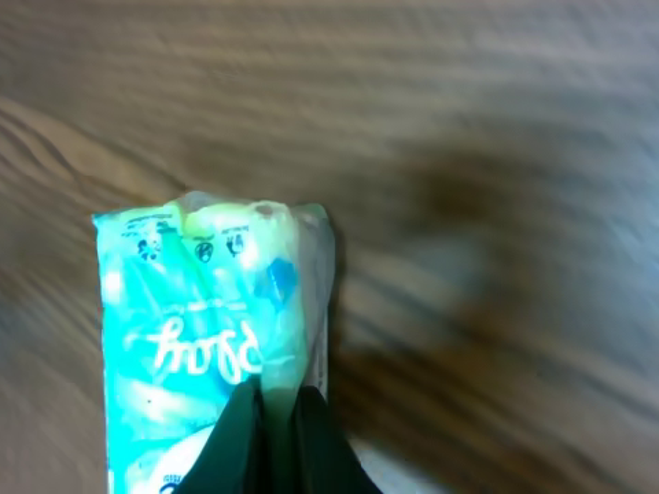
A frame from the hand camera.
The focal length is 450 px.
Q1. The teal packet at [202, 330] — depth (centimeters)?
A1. 8.8 cm

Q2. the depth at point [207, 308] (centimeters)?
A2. 8.8 cm

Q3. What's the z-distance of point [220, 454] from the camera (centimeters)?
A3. 6.3 cm

